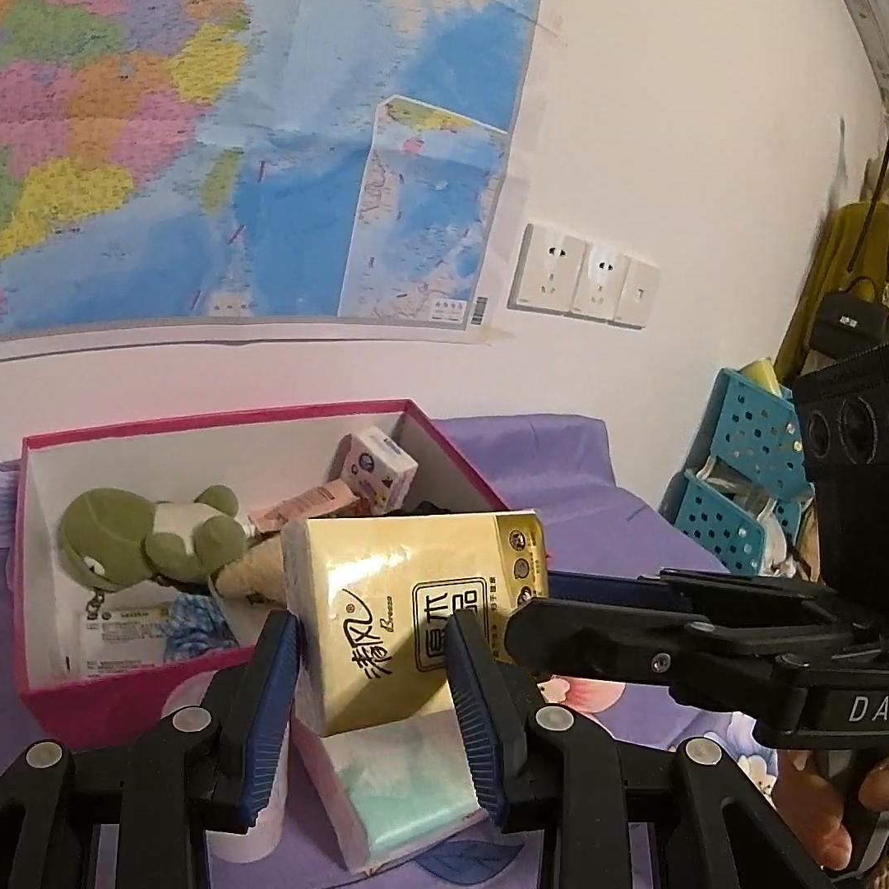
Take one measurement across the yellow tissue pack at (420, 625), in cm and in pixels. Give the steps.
Actual size ≈ 5.0 cm
Edges: (409, 516), (429, 712)
Size in the image = √((429 - 409)² + (712 - 516)²) = 197 px
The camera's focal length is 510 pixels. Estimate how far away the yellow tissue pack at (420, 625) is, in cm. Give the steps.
Depth = focal length · actual size / size in the image = 510 · 5.0 / 197 = 12.9 cm
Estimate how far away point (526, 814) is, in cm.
6.6
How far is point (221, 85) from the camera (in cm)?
24.0
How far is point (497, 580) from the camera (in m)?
0.133
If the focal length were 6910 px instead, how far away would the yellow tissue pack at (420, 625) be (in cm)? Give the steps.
Depth = focal length · actual size / size in the image = 6910 · 5.0 / 197 = 175.4 cm
